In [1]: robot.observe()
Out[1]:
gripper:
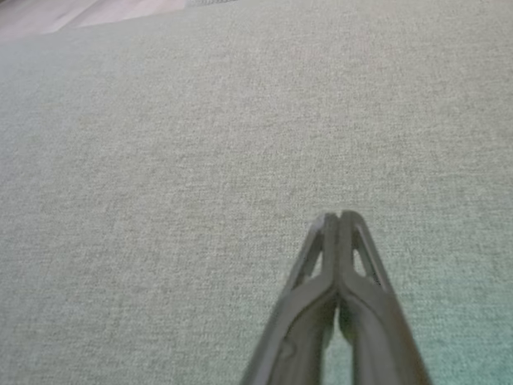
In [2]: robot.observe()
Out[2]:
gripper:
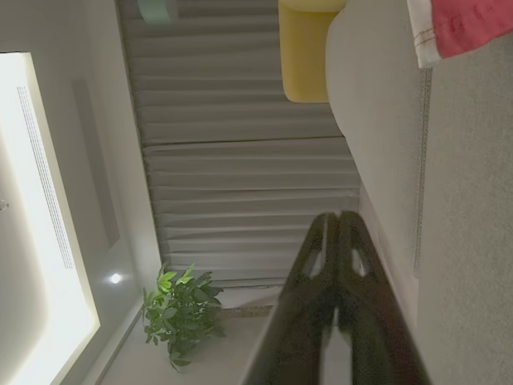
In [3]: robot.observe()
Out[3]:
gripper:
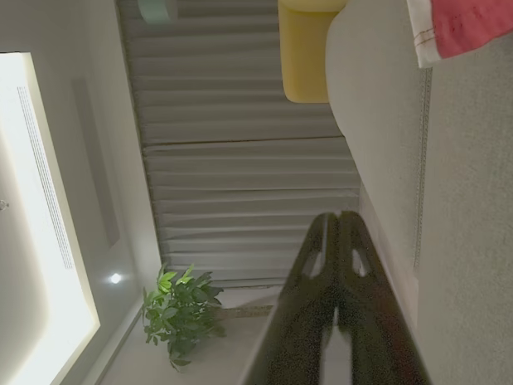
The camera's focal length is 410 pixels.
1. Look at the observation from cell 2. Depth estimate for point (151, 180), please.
Estimated at 417.0 cm.
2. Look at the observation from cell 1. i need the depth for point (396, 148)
I'd estimate 17.9 cm.
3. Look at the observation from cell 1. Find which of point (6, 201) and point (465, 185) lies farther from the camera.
Point (6, 201) is further away.
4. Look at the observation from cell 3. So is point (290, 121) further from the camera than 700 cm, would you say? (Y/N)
N.
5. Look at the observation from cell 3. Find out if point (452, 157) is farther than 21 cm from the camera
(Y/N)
Y.
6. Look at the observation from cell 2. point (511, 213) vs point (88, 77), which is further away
My answer is point (88, 77).
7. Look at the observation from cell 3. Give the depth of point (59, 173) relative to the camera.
That's 328.5 cm.
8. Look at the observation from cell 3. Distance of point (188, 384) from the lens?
Its depth is about 321.1 cm.
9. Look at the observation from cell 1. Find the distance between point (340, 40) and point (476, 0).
11.2 cm
